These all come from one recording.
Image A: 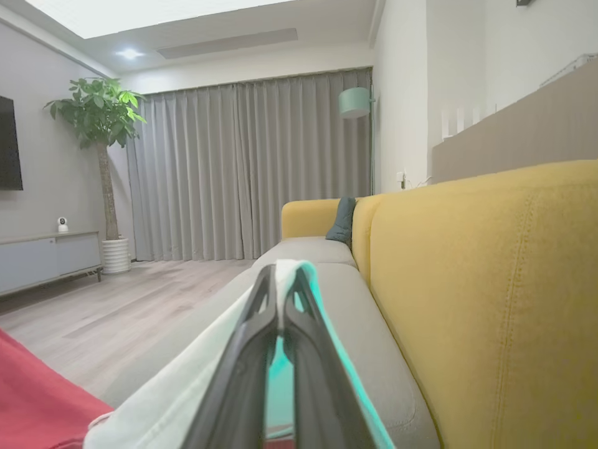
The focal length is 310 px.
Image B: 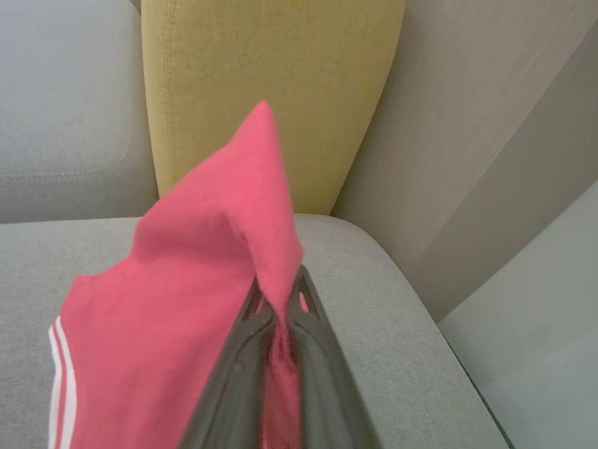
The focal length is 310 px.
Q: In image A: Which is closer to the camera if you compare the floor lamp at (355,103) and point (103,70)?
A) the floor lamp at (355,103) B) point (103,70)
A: A) the floor lamp at (355,103)
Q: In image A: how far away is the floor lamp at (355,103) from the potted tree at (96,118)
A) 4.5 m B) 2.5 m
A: B) 2.5 m
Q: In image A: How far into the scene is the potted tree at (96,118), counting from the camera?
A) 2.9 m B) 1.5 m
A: A) 2.9 m
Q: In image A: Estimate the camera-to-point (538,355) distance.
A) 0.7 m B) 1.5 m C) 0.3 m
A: C) 0.3 m
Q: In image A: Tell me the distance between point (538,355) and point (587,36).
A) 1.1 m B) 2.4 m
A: A) 1.1 m
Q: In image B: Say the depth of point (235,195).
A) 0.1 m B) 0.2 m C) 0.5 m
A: A) 0.1 m
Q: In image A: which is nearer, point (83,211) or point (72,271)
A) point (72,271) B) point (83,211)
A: A) point (72,271)
